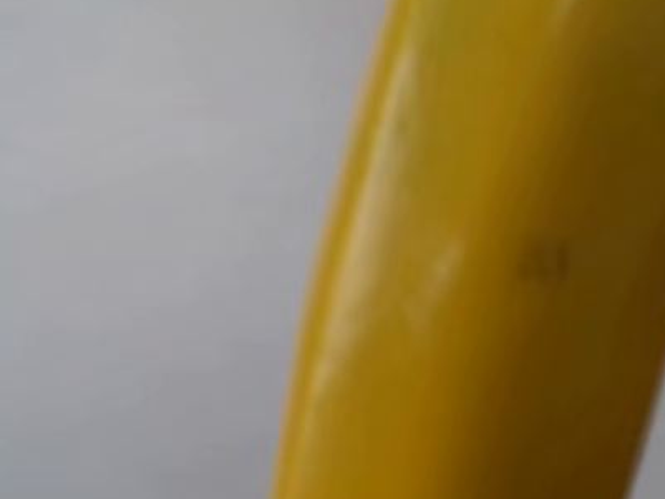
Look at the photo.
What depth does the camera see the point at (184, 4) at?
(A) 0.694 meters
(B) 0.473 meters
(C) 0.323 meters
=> C
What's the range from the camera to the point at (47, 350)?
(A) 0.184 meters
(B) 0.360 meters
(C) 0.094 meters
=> B
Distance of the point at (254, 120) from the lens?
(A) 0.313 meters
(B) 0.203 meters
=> A
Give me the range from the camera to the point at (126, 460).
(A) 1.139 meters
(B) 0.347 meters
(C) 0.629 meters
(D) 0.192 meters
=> B
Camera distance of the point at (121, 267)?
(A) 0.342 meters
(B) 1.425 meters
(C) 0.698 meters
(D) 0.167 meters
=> A
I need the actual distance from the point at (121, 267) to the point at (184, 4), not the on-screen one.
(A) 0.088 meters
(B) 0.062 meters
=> A
